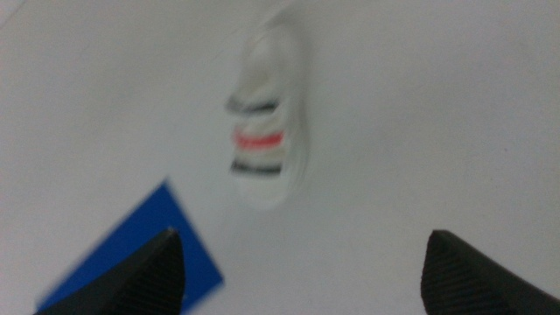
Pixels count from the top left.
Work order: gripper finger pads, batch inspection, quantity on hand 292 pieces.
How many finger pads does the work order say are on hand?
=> 292 pieces
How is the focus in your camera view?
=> Soft and out of focus
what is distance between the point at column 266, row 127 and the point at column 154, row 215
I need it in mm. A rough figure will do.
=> 148
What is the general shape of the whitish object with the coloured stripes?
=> It is long and narrow with rounded ends.
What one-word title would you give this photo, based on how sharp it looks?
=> Blurry
